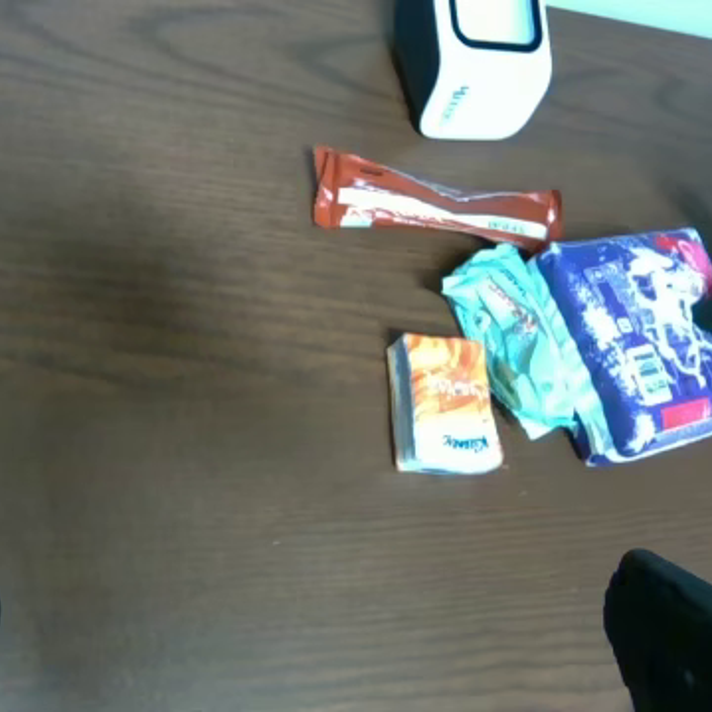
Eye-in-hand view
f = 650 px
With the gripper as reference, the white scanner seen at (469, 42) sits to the right.
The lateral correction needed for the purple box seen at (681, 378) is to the right.
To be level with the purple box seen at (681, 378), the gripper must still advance 25 cm.
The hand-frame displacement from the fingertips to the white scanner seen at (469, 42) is 11 cm to the right, 7 cm up and 38 cm forward.
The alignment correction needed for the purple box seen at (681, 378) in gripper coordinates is 21 cm to the right and 10 cm down.
